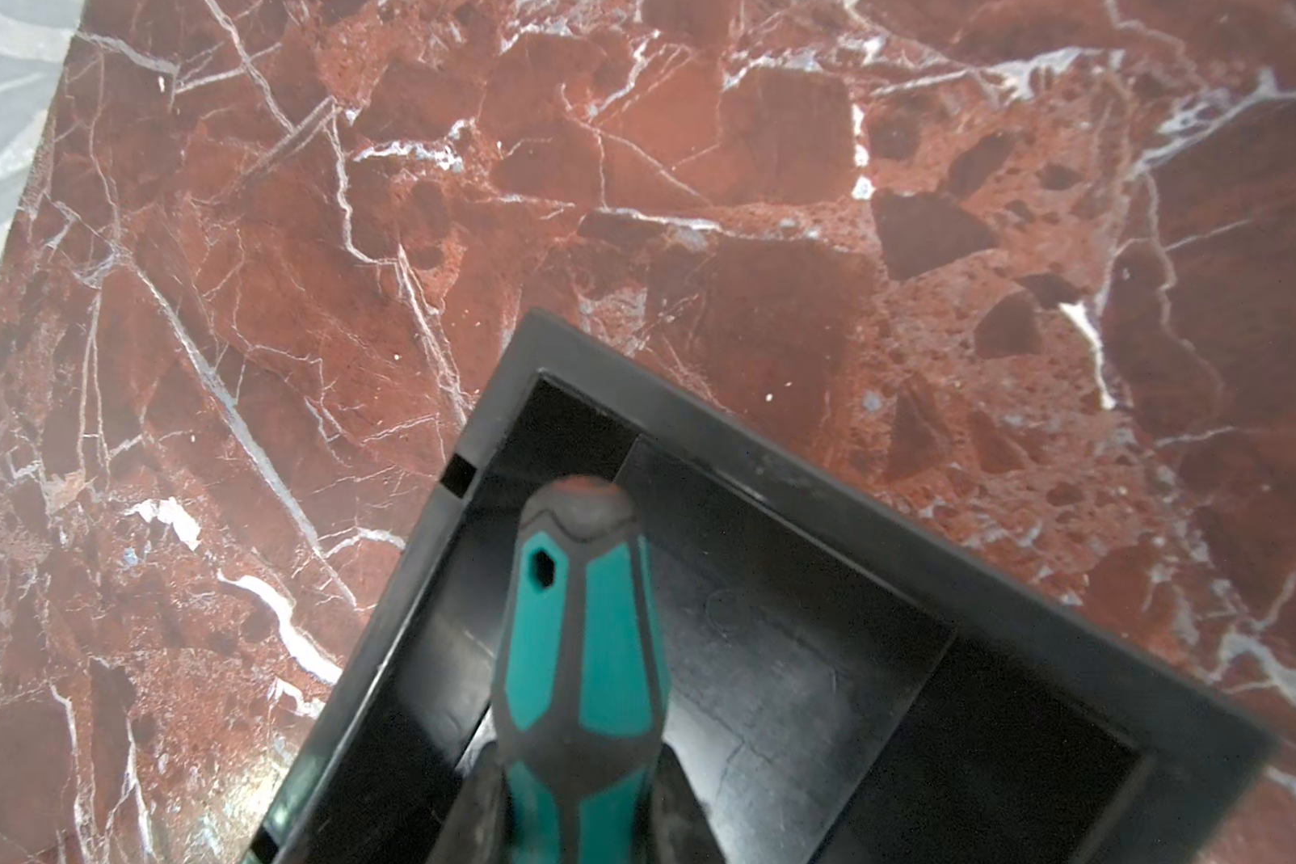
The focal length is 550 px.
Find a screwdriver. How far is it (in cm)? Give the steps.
Position in the image: (582, 678)
Edges: (492, 696), (664, 720)
Size in the image = √((664 - 492)² + (720 - 696)²) = 174 px
Physical size ≈ 2.4 cm
Distance from the camera = focal length × physical size / size in the image = 550 × 2.4 / 174 = 7.6 cm
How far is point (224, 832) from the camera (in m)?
0.23
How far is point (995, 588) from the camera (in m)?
0.08
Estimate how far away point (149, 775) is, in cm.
24.5
